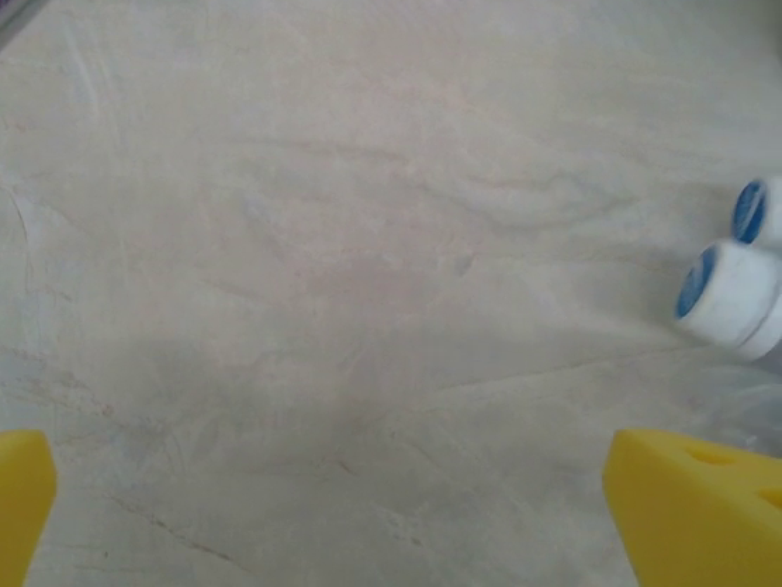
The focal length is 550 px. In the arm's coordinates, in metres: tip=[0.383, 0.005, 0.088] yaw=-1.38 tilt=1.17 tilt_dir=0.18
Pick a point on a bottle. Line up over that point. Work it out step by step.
Bottle: pixel (730, 297)
Going straight down, the gripper lands at: (322, 560)
Offset right in the picture ≈ 0.115 m
Offset up in the picture ≈ 0.055 m
Picture right, in the arm's axes = (cos(yaw), sin(yaw)) = (cos(-1.38), sin(-1.38)) = (0.190, -0.982)
Picture up, in the arm's axes = (-sin(yaw), cos(yaw)) = (0.982, 0.190)
Move = offset right · picture right + offset up · picture up = 0.115 · (0.190, -0.982) + 0.055 · (0.982, 0.190) = (0.076, -0.102) m
Target = tip + move = (0.383, 0.005) + (0.076, -0.102) = (0.459, -0.097) m
Distance to move = √(0.076² + (-0.102)²) = 0.127 m
Already lined up (within 0.02 m)? 0.127 ≥ 0.02, so no
